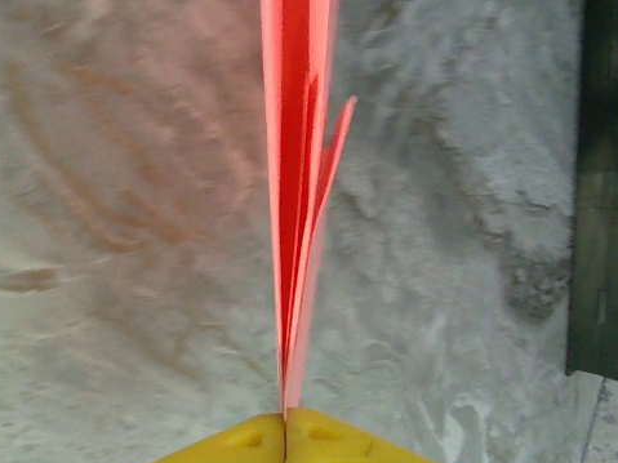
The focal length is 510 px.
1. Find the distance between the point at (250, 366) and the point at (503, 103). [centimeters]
19.7 cm
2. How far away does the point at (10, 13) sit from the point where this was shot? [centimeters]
11.1 cm
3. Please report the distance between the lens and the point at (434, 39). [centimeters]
22.5 cm
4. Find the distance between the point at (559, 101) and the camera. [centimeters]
32.2 cm
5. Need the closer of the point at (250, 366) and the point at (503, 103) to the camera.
the point at (250, 366)
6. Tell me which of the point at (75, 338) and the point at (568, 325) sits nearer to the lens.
the point at (75, 338)
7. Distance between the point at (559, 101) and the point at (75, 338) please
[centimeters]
31.0 cm
